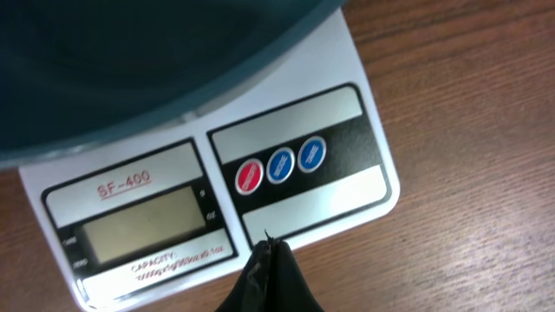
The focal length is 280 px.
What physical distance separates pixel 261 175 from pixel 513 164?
13.2 centimetres

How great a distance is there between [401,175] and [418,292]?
0.195 ft

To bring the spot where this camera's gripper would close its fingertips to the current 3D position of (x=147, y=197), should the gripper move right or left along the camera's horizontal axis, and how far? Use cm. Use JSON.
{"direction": "left", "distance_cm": 5.5}

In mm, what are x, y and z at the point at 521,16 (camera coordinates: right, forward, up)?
(130, 149, 75)

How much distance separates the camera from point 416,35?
147 millimetres

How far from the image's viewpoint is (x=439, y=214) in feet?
0.468

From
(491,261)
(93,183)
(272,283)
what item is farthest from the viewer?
(491,261)

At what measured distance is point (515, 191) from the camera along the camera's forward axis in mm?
144

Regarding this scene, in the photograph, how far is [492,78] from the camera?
0.481 feet

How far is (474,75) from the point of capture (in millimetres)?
146

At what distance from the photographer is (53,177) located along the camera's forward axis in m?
0.117

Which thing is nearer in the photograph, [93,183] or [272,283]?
[272,283]

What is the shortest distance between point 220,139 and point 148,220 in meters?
0.047

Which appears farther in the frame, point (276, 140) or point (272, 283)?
point (276, 140)

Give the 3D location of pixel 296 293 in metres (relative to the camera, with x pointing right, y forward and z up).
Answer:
(0.004, 0.061, -0.030)

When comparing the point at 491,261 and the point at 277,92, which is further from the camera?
the point at 491,261

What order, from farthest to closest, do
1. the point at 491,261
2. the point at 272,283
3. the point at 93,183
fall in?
the point at 491,261 → the point at 93,183 → the point at 272,283

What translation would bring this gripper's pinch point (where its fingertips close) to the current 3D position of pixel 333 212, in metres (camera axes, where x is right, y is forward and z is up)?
(0.026, 0.031, 0.009)

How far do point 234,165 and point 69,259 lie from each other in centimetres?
8.1

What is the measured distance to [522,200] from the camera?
144 mm

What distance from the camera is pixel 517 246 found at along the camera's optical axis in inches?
5.63

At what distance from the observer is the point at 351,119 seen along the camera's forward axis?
0.124m

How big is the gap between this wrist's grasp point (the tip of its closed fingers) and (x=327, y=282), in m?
0.059

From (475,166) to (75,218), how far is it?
0.627 feet

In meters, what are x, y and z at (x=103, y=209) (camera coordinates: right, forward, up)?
(-0.074, 0.119, -0.023)

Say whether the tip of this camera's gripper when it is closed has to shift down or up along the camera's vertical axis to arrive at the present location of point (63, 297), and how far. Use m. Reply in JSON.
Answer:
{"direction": "down", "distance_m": 0.035}

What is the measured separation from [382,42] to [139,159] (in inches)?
5.17
